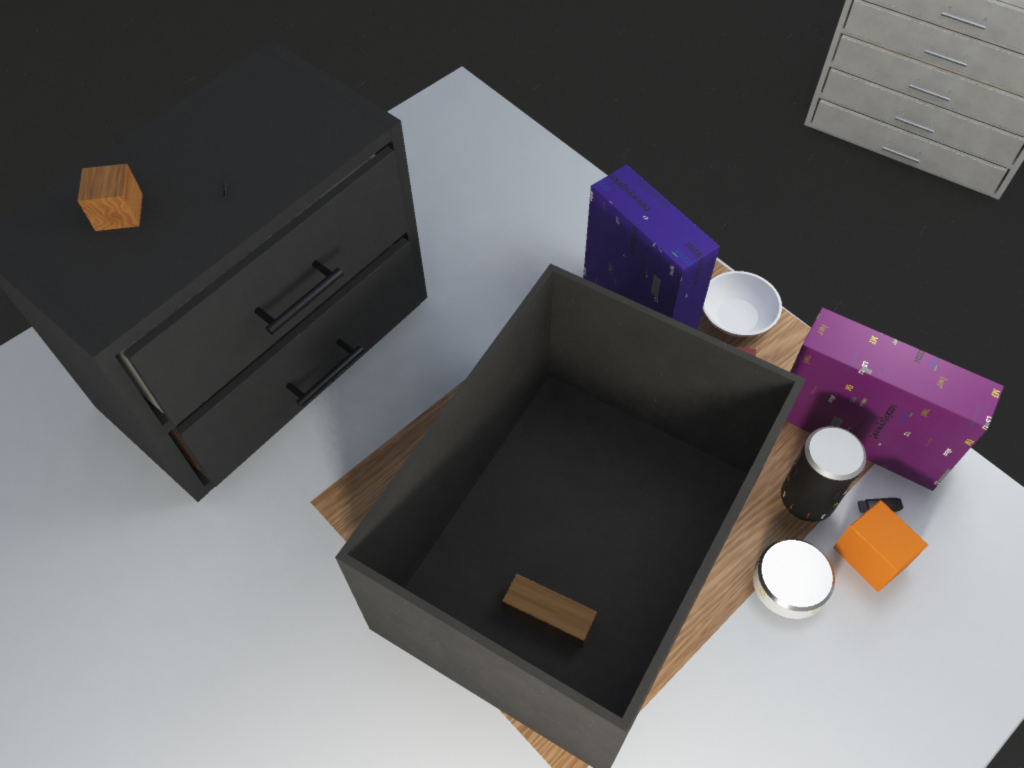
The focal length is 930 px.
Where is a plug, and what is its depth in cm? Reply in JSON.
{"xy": [889, 501], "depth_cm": 110.0}
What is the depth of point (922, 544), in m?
1.010
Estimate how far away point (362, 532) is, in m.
0.863
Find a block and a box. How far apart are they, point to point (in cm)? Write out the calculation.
Block: at (879, 545), depth ≈ 101.1 cm
Box: at (647, 248), depth ≈ 107.5 cm
Offset across the image ≈ 41.3 cm
Depth offset = 107.5 - 101.1 = 6.4 cm
Straight-line distance = √(offset across the image² + depth offset²) = √(41.3² + 6.4²) = 41.8 cm
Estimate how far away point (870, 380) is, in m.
1.026
